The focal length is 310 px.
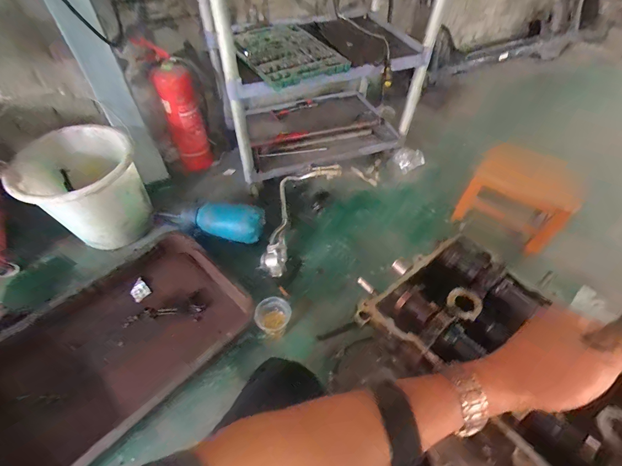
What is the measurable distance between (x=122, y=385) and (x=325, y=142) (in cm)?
109.6

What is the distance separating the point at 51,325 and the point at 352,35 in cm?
142.2

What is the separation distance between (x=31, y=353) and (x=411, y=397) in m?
0.97

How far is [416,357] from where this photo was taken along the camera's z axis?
0.36 meters

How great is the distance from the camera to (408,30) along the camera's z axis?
1.54m

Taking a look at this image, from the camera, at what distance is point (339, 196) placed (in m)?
1.21

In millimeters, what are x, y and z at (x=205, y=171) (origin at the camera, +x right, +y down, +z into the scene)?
(-422, -249, 1235)

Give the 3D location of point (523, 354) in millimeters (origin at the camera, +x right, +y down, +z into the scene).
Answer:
(172, 98, 249)

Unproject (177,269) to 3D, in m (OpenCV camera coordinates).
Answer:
(-0.413, 0.114, 0.955)

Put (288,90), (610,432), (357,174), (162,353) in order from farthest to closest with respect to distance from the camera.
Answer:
1. (288,90)
2. (357,174)
3. (162,353)
4. (610,432)

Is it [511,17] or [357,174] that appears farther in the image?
[511,17]

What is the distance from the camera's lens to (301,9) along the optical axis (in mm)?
1361

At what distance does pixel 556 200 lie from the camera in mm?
1251

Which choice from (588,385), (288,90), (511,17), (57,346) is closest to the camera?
(588,385)

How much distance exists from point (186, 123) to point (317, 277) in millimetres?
729

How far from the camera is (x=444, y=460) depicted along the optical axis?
516 millimetres

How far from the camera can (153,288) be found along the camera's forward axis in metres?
0.93

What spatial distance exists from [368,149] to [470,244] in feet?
2.95

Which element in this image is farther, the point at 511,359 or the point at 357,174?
the point at 357,174

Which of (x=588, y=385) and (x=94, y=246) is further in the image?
(x=94, y=246)

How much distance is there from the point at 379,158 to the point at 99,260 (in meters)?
1.10

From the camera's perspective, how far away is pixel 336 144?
1.29 metres

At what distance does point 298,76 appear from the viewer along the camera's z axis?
3.059 feet
